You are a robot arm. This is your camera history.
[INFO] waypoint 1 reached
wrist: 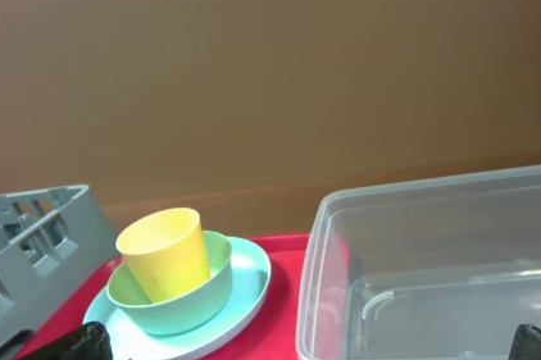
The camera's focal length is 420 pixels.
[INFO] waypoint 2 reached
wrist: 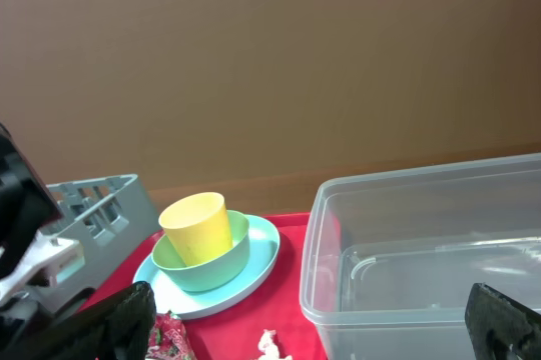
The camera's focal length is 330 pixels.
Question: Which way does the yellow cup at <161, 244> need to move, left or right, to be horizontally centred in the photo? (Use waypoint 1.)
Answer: right

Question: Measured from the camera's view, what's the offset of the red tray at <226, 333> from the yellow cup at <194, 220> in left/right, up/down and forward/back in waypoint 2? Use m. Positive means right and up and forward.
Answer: (0.043, -0.107, -0.037)

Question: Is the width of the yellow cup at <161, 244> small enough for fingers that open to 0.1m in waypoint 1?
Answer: Yes.

